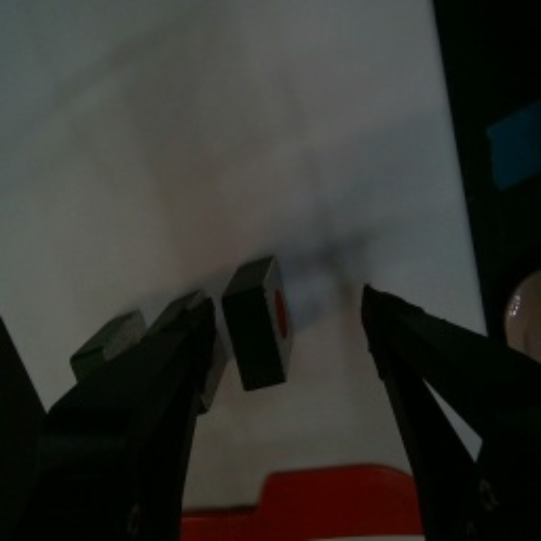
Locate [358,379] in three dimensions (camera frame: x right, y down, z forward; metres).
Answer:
(0.048, 0.047, 0.186)

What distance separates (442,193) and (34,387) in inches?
10.16

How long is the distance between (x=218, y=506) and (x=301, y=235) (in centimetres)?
14.7

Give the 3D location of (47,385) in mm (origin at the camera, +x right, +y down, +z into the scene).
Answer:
(-144, 56, 211)

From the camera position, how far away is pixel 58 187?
18.3cm

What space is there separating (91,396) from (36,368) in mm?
171

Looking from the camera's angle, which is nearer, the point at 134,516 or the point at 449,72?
the point at 134,516

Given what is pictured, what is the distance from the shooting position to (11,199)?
0.188 meters

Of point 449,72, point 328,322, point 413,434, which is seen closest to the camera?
point 413,434

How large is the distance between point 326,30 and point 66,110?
0.137m

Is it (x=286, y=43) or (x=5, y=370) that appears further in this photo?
(x=5, y=370)

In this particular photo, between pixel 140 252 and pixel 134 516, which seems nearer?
pixel 134 516

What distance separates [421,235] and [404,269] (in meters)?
0.015

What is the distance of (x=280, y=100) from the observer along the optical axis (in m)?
0.160

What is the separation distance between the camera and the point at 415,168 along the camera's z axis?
0.159m

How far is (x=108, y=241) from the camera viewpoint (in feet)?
0.609

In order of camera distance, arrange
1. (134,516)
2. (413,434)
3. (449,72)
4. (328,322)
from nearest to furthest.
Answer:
1. (134,516)
2. (413,434)
3. (449,72)
4. (328,322)

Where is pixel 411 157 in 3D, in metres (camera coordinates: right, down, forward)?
(0.066, -0.040, 0.158)

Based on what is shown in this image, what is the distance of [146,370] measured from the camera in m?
0.088

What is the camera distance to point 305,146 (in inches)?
6.41

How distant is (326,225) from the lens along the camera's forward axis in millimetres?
169

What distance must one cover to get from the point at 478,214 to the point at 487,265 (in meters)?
0.020

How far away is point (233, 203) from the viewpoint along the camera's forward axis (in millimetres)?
173
